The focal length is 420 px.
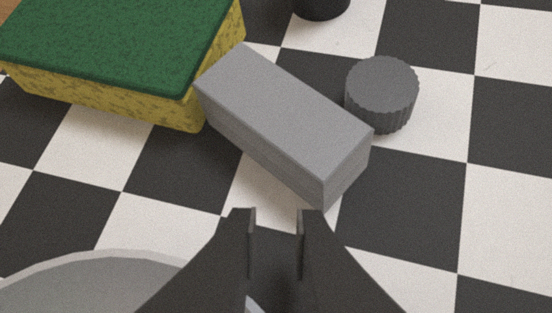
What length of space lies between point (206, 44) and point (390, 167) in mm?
97

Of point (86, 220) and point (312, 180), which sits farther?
point (86, 220)

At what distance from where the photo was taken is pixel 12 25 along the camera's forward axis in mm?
200

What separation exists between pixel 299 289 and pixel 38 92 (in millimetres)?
168

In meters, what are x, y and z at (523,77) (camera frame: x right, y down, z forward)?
(0.117, -0.037, 0.197)

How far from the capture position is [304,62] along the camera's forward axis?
214 mm

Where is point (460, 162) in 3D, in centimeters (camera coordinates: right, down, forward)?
(8.0, 0.2, 18.0)

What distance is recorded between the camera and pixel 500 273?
157 millimetres

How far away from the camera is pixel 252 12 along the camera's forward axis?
0.771 feet

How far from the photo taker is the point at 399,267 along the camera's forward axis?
0.530 feet

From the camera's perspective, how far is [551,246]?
160 millimetres

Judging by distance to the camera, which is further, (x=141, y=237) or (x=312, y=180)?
(x=141, y=237)

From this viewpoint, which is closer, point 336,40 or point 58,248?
point 58,248

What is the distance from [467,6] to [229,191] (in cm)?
15.9

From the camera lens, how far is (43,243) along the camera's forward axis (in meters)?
0.181

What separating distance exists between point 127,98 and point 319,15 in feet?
0.355

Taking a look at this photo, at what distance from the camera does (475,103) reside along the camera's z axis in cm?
19.3
